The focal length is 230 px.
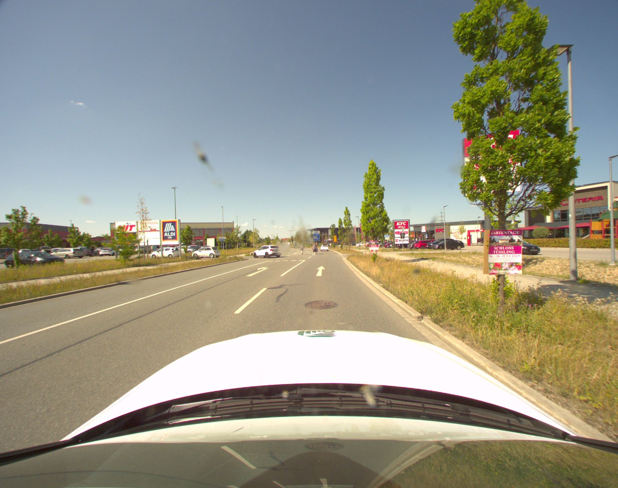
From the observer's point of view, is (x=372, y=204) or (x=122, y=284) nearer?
(x=122, y=284)

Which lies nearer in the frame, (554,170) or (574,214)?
(554,170)

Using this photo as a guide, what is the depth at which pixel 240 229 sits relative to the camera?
45.2 m

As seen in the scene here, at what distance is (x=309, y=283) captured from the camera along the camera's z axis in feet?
28.9

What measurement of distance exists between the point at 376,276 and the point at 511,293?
4.41 m

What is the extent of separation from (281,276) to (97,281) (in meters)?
7.86

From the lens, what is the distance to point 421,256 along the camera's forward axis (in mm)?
19581

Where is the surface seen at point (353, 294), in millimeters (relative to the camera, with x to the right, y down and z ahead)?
(1182, 1499, 6812)

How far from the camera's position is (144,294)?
7752 mm

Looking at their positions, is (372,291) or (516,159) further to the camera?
(372,291)

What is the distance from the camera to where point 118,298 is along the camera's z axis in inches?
283

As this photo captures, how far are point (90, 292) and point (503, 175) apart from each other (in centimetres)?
1322

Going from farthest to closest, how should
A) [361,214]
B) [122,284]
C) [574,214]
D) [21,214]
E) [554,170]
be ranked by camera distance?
1. [21,214]
2. [361,214]
3. [122,284]
4. [574,214]
5. [554,170]

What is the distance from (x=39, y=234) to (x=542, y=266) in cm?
3734

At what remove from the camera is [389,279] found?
7.96 metres

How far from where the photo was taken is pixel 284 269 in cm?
1407

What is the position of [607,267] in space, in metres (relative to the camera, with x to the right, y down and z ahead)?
(16.05, 1.34, 12.61)

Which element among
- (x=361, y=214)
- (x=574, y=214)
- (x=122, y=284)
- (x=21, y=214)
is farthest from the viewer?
(x=21, y=214)

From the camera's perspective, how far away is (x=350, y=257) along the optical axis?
20.1 meters

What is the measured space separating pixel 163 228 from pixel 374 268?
83.8 feet

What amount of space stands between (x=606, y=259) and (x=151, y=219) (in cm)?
3507

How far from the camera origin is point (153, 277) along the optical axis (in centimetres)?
1265

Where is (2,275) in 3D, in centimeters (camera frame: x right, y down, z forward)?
(-1698, 179, 1265)
